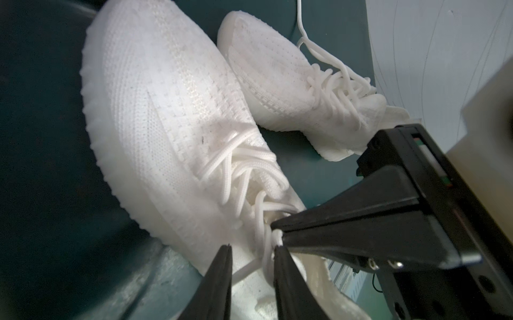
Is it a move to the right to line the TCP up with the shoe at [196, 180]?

No

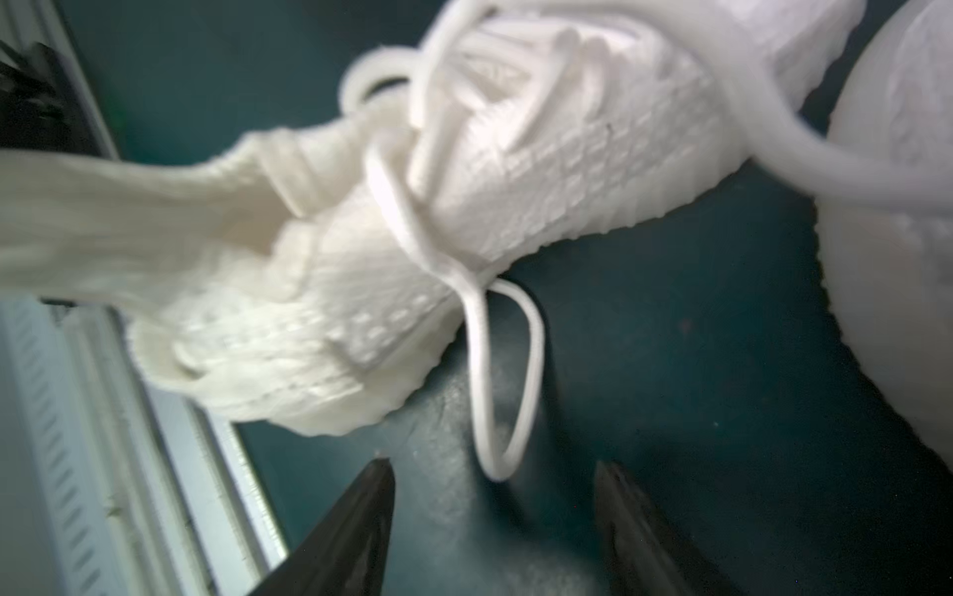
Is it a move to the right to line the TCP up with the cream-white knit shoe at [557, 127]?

Yes

